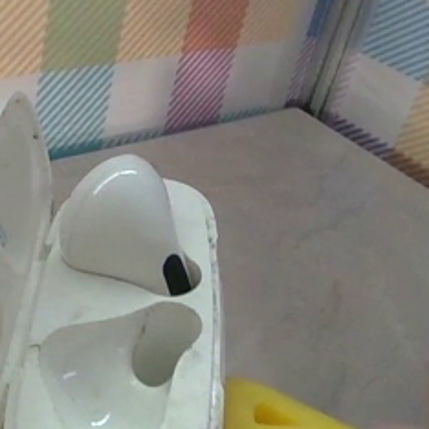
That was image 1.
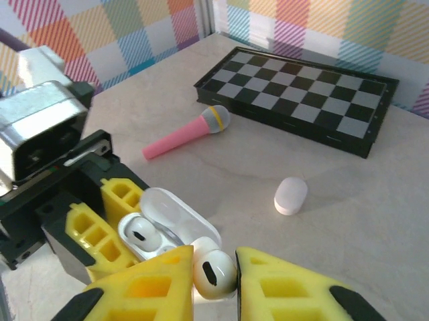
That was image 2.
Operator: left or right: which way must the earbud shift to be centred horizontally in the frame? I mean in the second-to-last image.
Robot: Right
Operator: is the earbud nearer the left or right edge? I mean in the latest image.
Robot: Left
